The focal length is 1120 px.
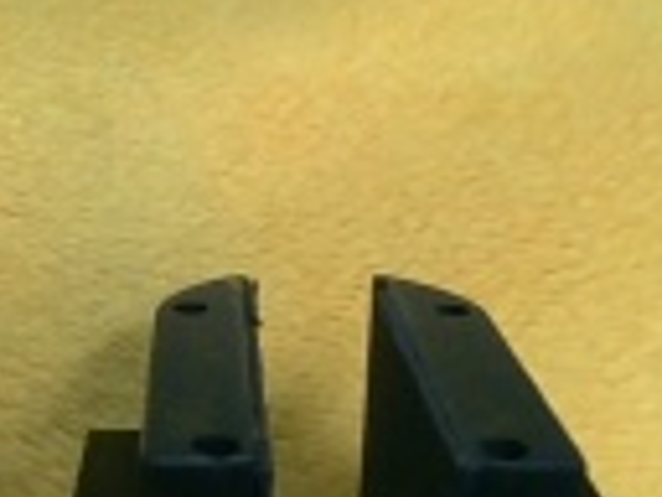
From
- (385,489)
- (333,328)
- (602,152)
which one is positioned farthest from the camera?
(602,152)

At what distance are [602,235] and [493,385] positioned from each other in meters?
0.049

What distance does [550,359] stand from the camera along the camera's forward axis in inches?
4.50

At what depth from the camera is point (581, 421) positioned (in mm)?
109

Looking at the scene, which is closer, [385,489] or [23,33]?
[385,489]

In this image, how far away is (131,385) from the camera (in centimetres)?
9.9

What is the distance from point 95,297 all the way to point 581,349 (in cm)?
4.9

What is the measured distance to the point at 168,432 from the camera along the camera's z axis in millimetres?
75

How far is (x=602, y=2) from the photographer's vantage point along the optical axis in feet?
0.514

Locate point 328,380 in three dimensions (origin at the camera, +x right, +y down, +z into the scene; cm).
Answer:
(0.0, 1.3, 10.7)

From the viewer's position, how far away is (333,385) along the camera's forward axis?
4.22 inches

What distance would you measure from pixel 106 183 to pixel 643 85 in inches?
2.84

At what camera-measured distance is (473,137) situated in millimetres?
133

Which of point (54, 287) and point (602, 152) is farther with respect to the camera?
point (602, 152)

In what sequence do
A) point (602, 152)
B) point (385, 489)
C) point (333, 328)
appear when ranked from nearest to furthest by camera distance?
point (385, 489) → point (333, 328) → point (602, 152)

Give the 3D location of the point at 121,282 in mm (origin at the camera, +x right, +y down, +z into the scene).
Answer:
(-20, 3, 106)

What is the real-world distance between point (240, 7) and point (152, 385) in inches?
2.70

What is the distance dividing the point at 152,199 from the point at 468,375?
0.044 metres

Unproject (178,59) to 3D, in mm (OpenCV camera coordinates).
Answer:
(-18, -22, 129)

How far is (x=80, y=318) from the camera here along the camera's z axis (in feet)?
0.332

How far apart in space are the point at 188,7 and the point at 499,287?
1.97 inches

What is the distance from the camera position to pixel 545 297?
0.392 ft
